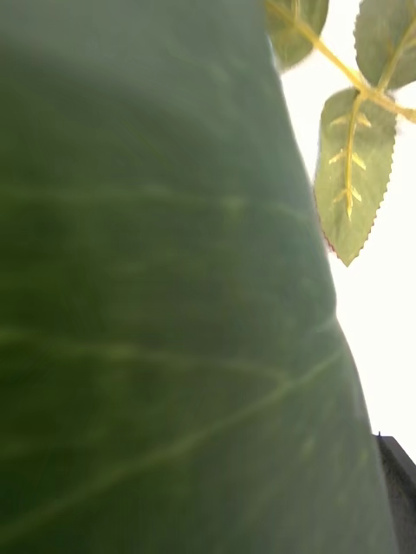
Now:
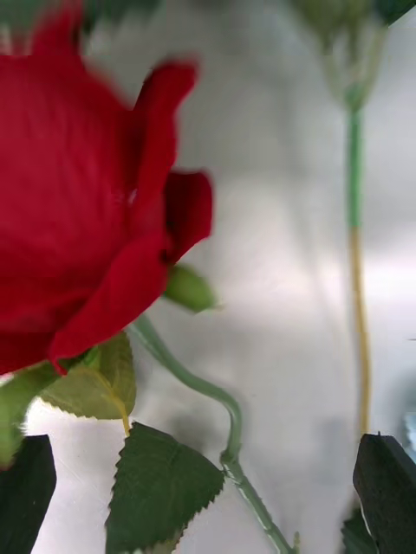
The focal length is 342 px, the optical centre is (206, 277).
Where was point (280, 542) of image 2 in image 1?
out of view
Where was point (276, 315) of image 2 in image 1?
out of view
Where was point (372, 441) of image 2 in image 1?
on the gripper
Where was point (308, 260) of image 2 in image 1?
out of view
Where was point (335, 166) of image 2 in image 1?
out of view
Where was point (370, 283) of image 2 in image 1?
out of view
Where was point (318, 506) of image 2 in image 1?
out of view
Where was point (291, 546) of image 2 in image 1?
out of view
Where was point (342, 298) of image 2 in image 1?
out of view
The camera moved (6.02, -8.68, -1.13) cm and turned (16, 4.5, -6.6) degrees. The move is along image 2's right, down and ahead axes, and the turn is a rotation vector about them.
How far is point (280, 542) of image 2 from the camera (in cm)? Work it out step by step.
Match in image 1: out of view, so can't triangulate
Estimated depth ≈ 15.0 cm
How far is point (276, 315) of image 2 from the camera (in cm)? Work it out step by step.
Match in image 1: out of view, so can't triangulate
Estimated depth ≈ 13.5 cm
